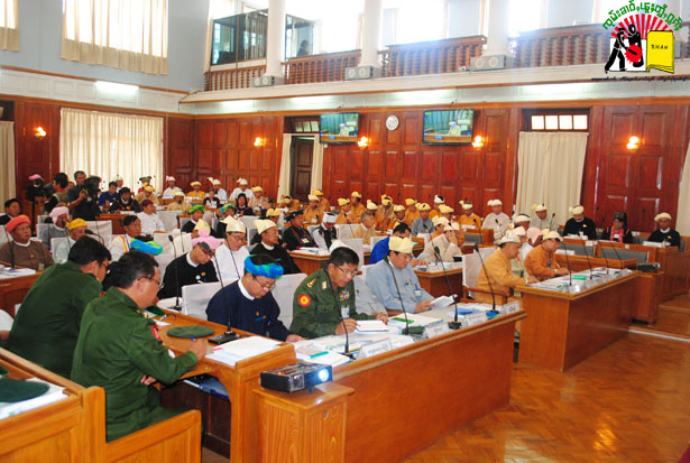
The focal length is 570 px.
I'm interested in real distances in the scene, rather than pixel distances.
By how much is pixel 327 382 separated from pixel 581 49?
9621 mm

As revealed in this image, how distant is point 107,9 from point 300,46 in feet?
17.0

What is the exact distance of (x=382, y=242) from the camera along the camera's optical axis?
592cm

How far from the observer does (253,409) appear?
2.54 m

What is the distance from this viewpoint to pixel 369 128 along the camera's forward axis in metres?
13.3

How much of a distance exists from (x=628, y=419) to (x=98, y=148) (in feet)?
47.1

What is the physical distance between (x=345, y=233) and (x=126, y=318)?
6.87m

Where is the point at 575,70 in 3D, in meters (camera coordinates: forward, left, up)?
(10.12, -4.05, 2.85)

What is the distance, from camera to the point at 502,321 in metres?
4.03

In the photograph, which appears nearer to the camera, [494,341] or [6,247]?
[494,341]

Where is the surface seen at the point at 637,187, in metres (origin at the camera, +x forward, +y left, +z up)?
(10.08, -5.14, 0.77)

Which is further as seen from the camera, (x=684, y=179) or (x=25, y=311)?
(x=684, y=179)

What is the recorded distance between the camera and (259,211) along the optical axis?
11.2 metres

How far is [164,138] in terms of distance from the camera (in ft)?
53.9

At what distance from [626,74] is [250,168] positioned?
31.6 ft

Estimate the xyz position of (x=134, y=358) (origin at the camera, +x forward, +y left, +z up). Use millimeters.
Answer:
(2273, 835, -502)

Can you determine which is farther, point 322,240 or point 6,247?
point 322,240

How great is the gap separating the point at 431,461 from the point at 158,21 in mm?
15441

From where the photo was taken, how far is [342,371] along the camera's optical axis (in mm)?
2717

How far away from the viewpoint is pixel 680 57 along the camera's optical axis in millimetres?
9305

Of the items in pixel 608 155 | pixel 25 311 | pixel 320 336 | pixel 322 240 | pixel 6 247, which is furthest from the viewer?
pixel 608 155

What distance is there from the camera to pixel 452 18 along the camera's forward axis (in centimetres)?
1609

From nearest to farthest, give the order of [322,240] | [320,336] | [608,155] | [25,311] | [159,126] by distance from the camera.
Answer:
1. [25,311]
2. [320,336]
3. [322,240]
4. [608,155]
5. [159,126]
